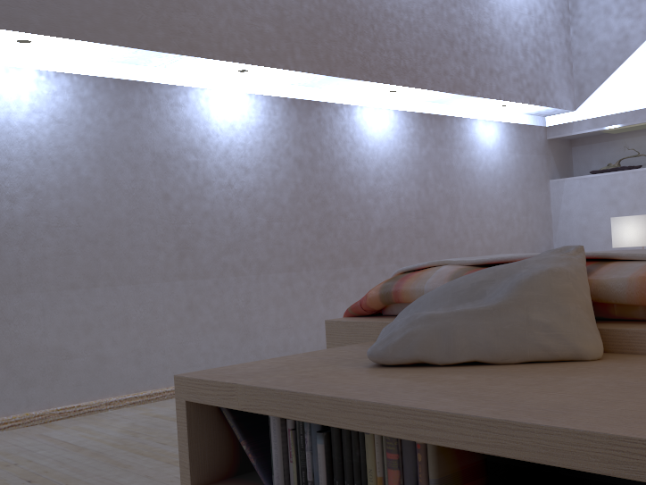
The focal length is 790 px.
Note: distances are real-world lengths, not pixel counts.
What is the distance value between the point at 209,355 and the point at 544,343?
208 centimetres

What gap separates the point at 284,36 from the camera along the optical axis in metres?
3.50

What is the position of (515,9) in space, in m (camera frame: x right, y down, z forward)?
(1.14, -1.38, 4.67)

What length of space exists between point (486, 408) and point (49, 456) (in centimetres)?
165

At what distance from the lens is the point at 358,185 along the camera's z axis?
406cm

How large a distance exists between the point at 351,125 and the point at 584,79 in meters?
1.85

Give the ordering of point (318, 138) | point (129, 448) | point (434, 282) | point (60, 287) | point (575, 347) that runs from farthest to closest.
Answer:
point (318, 138)
point (60, 287)
point (129, 448)
point (434, 282)
point (575, 347)

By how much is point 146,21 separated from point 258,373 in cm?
183

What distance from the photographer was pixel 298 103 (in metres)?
3.83

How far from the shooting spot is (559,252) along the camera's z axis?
188cm

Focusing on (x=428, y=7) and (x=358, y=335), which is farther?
(x=428, y=7)

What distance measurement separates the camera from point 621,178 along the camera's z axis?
4835 millimetres

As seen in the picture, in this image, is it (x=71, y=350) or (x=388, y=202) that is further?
(x=388, y=202)

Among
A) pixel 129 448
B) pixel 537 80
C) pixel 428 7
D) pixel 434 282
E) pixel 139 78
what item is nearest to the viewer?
pixel 434 282

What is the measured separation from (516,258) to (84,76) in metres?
1.89

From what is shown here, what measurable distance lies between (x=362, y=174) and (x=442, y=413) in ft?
9.70

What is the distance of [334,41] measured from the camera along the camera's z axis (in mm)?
3695

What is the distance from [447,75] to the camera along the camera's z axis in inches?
166

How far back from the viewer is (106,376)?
3.11 m

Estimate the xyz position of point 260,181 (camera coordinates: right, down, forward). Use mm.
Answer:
(-288, -278, 3648)

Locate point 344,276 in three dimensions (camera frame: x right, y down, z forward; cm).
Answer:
(11, 17, 396)

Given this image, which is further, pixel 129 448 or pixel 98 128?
pixel 98 128

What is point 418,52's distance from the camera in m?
4.08
